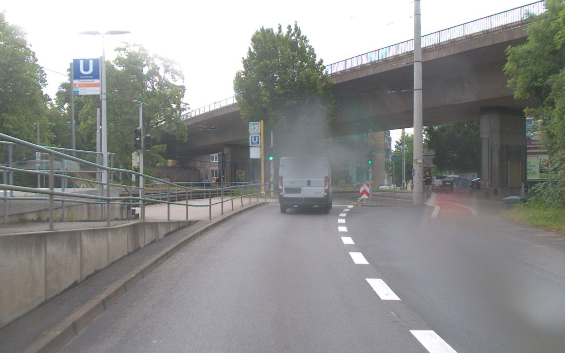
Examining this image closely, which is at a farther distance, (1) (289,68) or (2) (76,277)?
(1) (289,68)

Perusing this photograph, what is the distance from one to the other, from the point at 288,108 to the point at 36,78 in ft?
68.6

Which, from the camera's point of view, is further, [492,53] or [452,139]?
[452,139]

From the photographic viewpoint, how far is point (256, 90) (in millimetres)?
40684

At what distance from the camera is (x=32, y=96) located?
47328mm

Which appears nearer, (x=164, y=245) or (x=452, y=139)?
(x=164, y=245)

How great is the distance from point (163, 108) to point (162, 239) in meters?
54.4

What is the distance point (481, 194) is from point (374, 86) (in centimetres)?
1229

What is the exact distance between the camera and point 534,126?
19.8m

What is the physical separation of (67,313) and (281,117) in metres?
33.2

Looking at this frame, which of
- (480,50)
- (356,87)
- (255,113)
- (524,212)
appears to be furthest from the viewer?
(356,87)

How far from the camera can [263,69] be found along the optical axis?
38452 millimetres

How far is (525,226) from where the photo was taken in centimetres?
1583

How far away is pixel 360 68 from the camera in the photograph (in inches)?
1805

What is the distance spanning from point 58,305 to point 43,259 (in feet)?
1.66

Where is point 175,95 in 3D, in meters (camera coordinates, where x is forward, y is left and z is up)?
(64.25, 12.03, 8.65)

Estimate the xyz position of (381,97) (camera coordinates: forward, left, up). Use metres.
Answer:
(48.76, -8.36, 6.39)

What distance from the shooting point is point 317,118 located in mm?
42455

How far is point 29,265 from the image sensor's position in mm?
5523

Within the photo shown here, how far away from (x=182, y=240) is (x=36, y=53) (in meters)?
43.2

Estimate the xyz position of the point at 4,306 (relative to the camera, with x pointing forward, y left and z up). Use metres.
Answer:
(4.94, 2.41, -1.07)

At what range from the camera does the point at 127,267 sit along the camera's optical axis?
8619 millimetres

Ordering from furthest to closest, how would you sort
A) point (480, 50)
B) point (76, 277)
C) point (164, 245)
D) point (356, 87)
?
1. point (356, 87)
2. point (480, 50)
3. point (164, 245)
4. point (76, 277)
